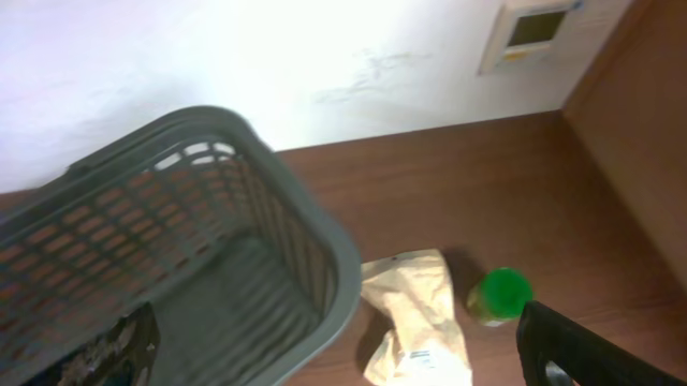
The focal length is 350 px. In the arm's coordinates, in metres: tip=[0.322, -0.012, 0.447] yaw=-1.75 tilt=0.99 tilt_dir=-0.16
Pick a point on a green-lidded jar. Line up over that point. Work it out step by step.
Green-lidded jar: at (499, 295)
Going straight down, the gripper lands: below the image
Offset right in the image ≈ 0.202 m
Offset up in the image ≈ 0.113 m
Image right, in the arm's axes = (cos(yaw), sin(yaw)) = (cos(-1.75), sin(-1.75)) = (-0.178, -0.984)
Image up, in the arm's axes = (-sin(yaw), cos(yaw)) = (0.984, -0.178)
Move = offset right · image right + offset up · image up = 0.202 · (-0.178, -0.984) + 0.113 · (0.984, -0.178) = (0.075, -0.219) m
Target = tip + move = (0.322, -0.012) + (0.075, -0.219) = (0.397, -0.231) m
Length of the move = √(0.075² + (-0.219)²) = 0.231 m
Lined up to begin with (within 0.02 m)? 0.231 ≥ 0.02, so no
